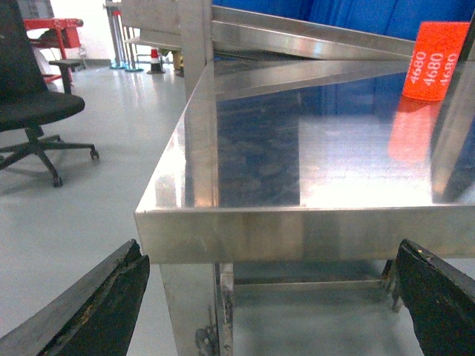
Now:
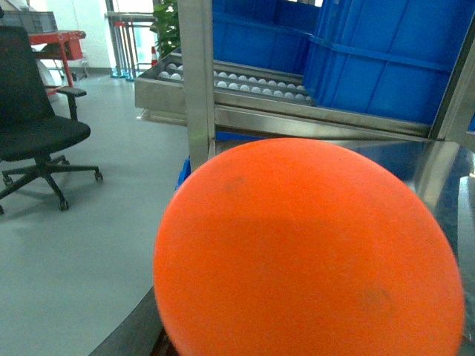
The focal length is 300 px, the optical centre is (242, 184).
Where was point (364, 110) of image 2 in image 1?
[381, 34]
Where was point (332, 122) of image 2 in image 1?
[345, 43]
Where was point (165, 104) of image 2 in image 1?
[157, 20]
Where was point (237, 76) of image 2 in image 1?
hidden
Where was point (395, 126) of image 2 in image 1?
hidden
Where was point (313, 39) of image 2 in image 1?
out of view
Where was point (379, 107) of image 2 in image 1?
[398, 30]
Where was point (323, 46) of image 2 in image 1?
out of view
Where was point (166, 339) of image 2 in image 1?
on the gripper
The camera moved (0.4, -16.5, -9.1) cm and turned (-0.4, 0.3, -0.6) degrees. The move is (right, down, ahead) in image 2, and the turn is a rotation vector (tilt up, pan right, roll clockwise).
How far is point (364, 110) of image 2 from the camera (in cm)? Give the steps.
In image 1: (381, 34)
Lens distortion: small
Corrected for the turn = (381, 34) rotated by (0.4, -0.3, 0.6) degrees = (381, 33)
Disparity in y = 33 - 110 = -77 px
Pixels from centre = 33 - 184 = -151 px
Depth = (focal length * move down - pixels from centre * move ahead) / disparity = (300 * (-16.5) - (-151) * (-9.1)) / (-77) = (-4950 - 1374.1) / (-77) = -6324.1 / (-77) = 82.1 cm
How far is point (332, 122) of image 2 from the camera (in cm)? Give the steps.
In image 1: (345, 43)
Lens distortion: small
Corrected for the turn = (345, 43) rotated by (0.4, -0.3, 0.6) degrees = (345, 42)
Disparity in y = 42 - 122 = -80 px
Pixels from centre = 42 - 184 = -142 px
Depth = (focal length * move down - pixels from centre * move ahead) / disparity = (300 * (-16.5) - (-142) * (-9.1)) / (-80) = (-4950 - 1292.2) / (-80) = -6242.2 / (-80) = 78.0 cm
